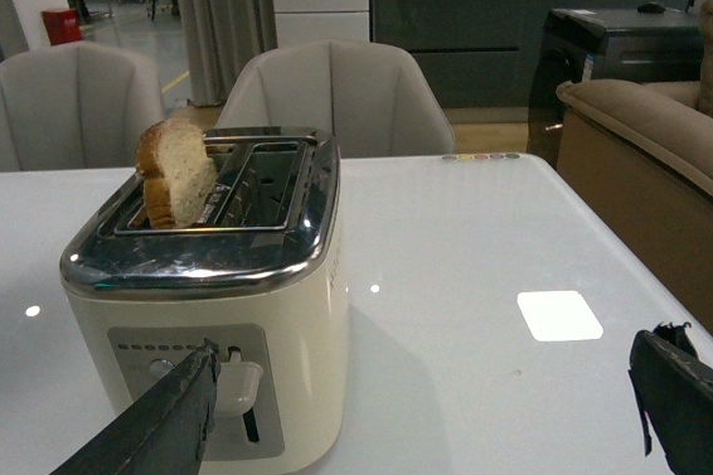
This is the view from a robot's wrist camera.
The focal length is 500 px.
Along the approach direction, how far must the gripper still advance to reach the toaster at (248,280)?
13 cm
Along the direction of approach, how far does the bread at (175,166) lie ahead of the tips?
25 cm
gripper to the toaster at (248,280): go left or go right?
left
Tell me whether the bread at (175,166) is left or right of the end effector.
left
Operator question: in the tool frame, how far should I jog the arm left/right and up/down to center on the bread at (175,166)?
left 14 cm and down 6 cm
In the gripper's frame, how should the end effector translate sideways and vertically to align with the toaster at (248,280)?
left 7 cm and down 8 cm
